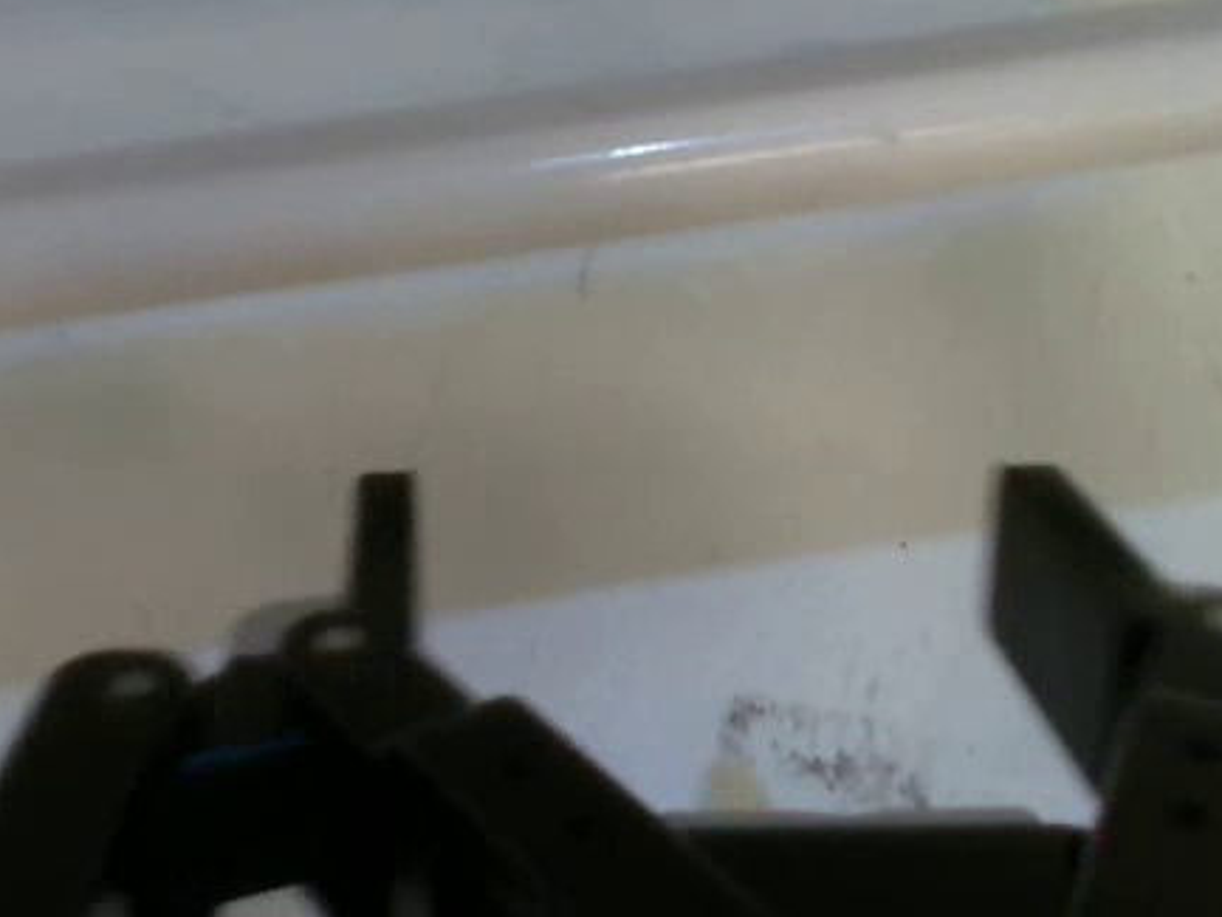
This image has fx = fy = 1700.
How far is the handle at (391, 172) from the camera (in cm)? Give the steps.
Physical size ≈ 2.0 cm
Edges: (384, 120), (405, 268)
Size in the image = sqrt((405 - 384)^2 + (268 - 120)^2) = 149 px
Distance from the camera = focal length * physical size / size in the image = 1700 * 2.0 / 149 = 22.8 cm
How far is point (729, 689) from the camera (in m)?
0.28
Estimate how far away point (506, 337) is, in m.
0.31
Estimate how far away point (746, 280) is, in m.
0.32
